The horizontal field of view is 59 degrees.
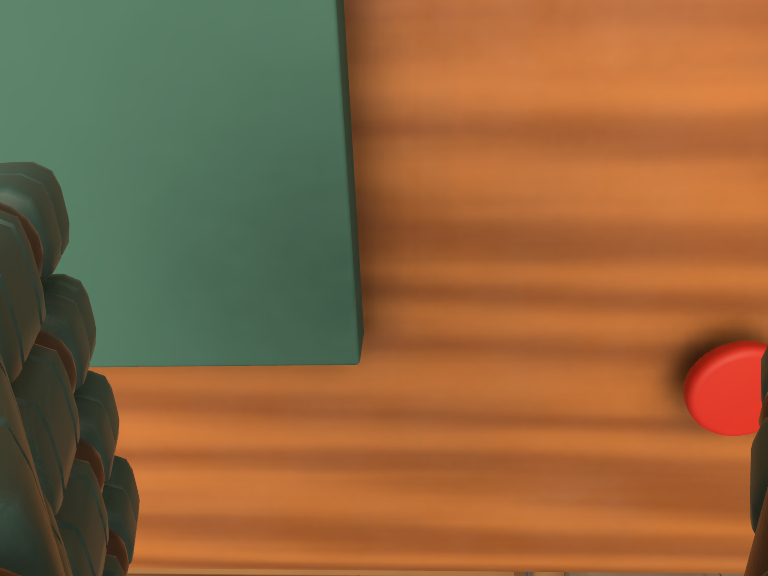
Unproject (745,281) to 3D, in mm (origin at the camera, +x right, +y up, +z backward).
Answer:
(161, 3, -305)

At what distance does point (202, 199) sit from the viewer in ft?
0.886

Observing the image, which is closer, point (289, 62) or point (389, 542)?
point (289, 62)

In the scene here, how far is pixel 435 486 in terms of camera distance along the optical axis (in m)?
0.366

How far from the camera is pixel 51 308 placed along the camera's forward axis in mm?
153

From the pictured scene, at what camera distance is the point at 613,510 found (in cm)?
36.7

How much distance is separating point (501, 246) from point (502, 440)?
108mm

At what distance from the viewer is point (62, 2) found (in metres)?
0.240

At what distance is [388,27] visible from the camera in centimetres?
26.5

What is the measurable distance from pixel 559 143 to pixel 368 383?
0.476ft

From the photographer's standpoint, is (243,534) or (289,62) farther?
(243,534)

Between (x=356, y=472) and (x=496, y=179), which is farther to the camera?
(x=356, y=472)

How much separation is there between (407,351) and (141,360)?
0.400 ft

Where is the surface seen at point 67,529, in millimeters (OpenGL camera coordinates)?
(-61, -47, -132)

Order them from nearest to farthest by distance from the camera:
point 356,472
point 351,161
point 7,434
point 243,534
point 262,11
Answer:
1. point 7,434
2. point 262,11
3. point 351,161
4. point 356,472
5. point 243,534

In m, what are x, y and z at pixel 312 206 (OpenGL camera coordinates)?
(-0.028, 0.032, -0.269)

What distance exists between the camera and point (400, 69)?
272 millimetres

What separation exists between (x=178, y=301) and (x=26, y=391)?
0.172m

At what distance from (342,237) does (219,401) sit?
0.126 meters

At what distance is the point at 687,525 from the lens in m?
0.369

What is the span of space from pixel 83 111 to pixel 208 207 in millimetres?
57

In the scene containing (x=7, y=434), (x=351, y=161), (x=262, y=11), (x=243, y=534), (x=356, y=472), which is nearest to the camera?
(x=7, y=434)

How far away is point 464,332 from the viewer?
32.3cm
